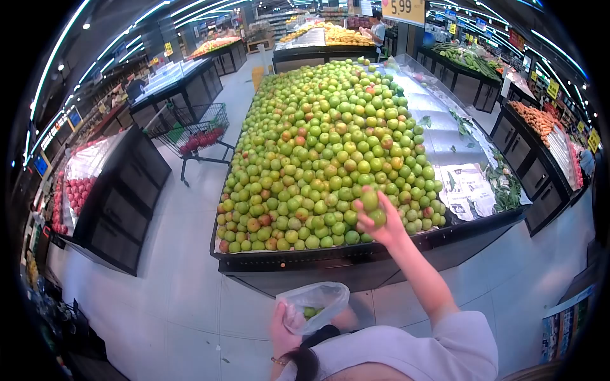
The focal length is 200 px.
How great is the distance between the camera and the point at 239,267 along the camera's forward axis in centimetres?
64.2

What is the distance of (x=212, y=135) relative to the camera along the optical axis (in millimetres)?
1579

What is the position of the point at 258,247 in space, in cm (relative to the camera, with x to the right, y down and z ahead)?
(-15.2, 15.2, 56.6)

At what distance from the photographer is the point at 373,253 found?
24.30 inches

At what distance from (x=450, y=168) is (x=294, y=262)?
2.413ft

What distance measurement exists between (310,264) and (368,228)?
1.200 ft

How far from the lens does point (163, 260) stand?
1389 mm

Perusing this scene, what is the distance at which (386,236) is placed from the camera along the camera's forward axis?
0.38m

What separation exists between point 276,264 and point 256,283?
1.229 ft

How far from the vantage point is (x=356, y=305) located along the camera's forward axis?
120.1cm

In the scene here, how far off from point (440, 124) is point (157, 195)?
8.862ft

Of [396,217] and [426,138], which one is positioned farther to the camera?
[426,138]

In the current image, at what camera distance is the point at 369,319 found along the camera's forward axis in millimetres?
1132

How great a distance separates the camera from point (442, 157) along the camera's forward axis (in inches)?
26.64

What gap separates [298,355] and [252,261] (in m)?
0.44

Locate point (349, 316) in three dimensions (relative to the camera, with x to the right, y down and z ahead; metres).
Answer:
(0.285, 0.832, 1.166)

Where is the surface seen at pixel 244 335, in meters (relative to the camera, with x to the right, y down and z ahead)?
(-0.473, 1.022, 1.118)

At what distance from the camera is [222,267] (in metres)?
0.64

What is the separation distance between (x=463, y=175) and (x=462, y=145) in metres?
0.17
